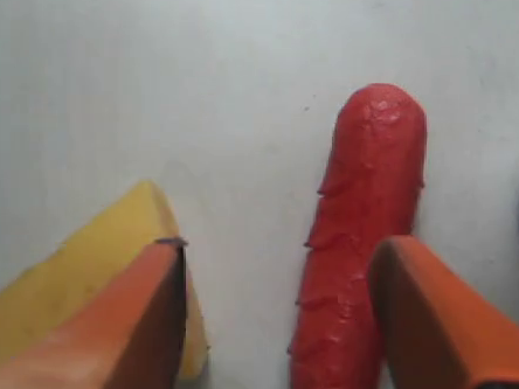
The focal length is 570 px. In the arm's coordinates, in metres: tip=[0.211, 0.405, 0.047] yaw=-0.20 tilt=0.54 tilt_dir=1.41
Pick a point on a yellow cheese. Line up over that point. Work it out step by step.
Yellow cheese: at (91, 279)
Where the gripper would land: (287, 264)
Gap right in the image: about -0.049 m
Gap up in the image: about -0.003 m
Image right, in the arm's axes = (cos(yaw), sin(yaw)) = (cos(-0.20), sin(-0.20)) = (0.980, -0.199)
Image up, in the arm's axes = (-sin(yaw), cos(yaw)) = (0.199, 0.980)
Move = gap right * image right + gap up * image up = -0.049 * (0.980, -0.199) + (-0.003) * (0.199, 0.980) = (-0.049, 0.007) m
Target = tip + move = (0.211, 0.405) + (-0.049, 0.007) = (0.162, 0.412) m
Length of the move = sqrt((-0.049)^2 + 0.007^2) = 0.049 m
Lined up to begin with (within 0.02 m)? 0.049 >= 0.02, so no
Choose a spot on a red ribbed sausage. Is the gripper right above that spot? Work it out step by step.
Red ribbed sausage: at (367, 222)
Where the gripper would land: (287, 264)
Gap right in the image: about 0.021 m
Gap up in the image: about 0.012 m
Image right, in the arm's axes = (cos(yaw), sin(yaw)) = (cos(-0.20), sin(-0.20)) = (0.980, -0.199)
Image up, in the arm's axes = (-sin(yaw), cos(yaw)) = (0.199, 0.980)
Move = gap right * image right + gap up * image up = 0.021 * (0.980, -0.199) + 0.012 * (0.199, 0.980) = (0.023, 0.008) m
Target = tip + move = (0.211, 0.405) + (0.023, 0.008) = (0.234, 0.413) m
Length of the move = sqrt(0.023^2 + 0.008^2) = 0.024 m
Lined up (within 0.02 m)? 0.024 >= 0.02, so no
